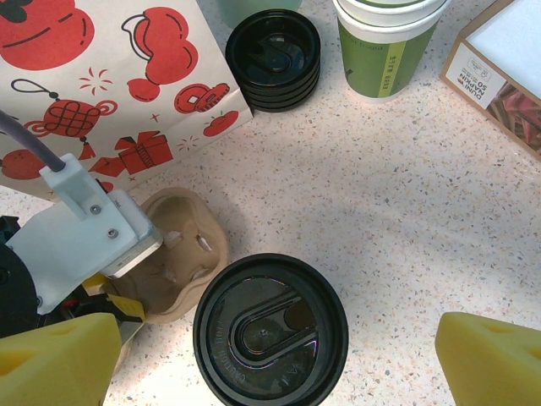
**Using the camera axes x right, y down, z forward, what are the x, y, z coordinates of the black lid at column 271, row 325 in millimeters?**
[0, 63, 176]

